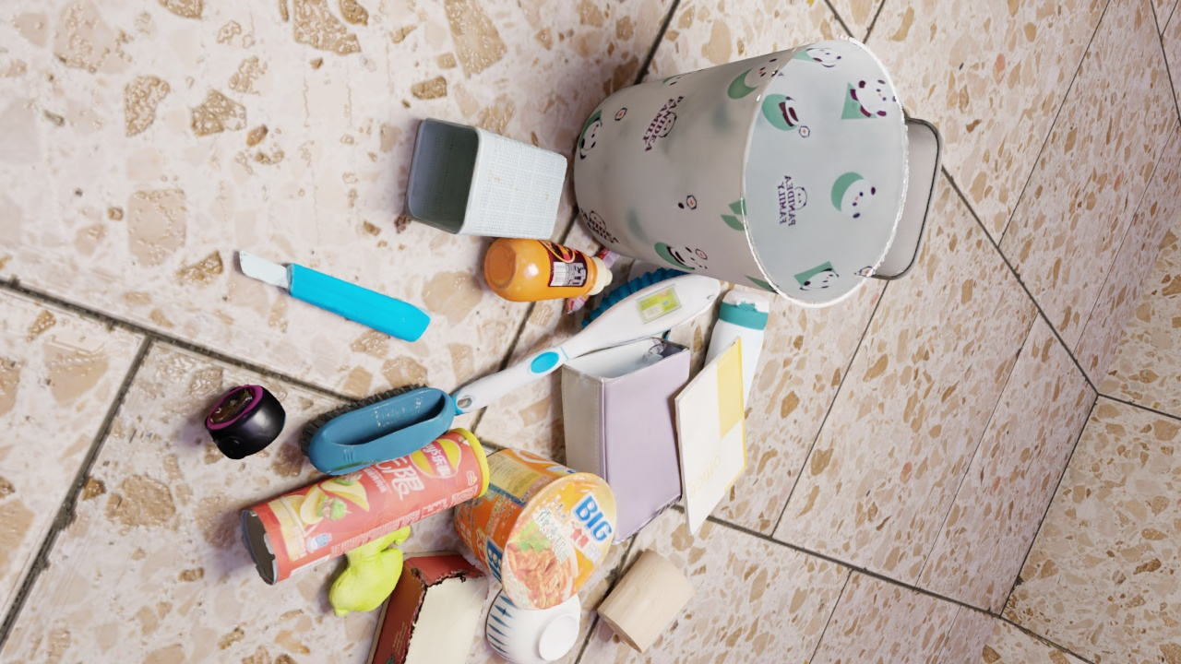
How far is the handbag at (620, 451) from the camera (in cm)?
96.2
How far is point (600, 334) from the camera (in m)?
0.857
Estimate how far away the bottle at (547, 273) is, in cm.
84.8
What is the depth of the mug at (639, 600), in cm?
111.2
